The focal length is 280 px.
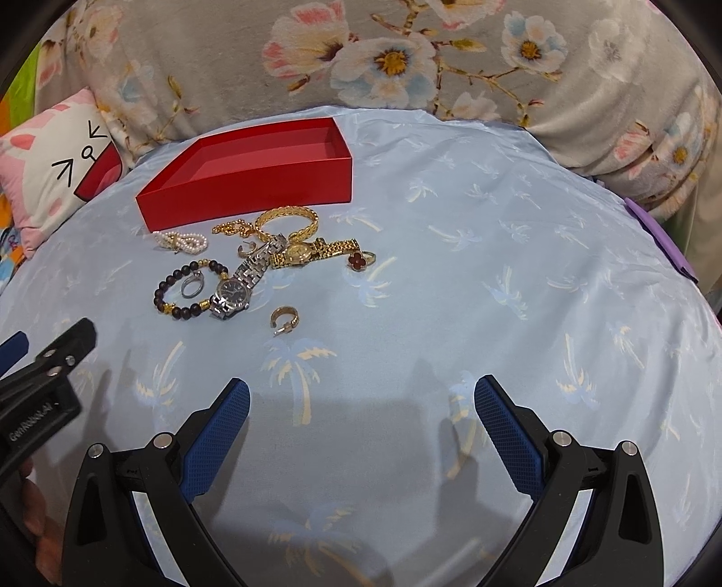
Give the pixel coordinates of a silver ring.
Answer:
(192, 286)

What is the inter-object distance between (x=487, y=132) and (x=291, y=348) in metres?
0.563

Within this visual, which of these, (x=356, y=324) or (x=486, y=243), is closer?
(x=356, y=324)

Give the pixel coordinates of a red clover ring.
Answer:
(360, 261)

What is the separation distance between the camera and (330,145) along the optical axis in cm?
41.5

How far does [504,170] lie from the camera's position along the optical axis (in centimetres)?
38.4

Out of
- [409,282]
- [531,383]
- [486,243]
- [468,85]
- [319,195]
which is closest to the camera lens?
[531,383]

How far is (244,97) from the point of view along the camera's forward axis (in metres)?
0.443

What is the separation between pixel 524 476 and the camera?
0.063 meters

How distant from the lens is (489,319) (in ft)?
0.574

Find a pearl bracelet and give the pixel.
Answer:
(181, 240)

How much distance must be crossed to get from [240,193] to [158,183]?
0.138 meters

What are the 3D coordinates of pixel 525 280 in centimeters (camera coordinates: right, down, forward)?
(13.5, -1.9, 20.4)

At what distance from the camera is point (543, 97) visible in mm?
405

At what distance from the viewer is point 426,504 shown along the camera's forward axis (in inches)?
3.93

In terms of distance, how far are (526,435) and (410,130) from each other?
0.503 metres

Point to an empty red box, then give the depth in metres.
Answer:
[253, 190], 0.245 metres

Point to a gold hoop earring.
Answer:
[284, 316]

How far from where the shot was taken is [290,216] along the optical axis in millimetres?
259

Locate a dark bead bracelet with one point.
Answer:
(165,289)

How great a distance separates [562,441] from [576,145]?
2.384 ft

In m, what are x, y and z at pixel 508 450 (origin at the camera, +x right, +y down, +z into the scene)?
(0.050, 0.050, 0.076)

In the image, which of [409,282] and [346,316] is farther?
[409,282]
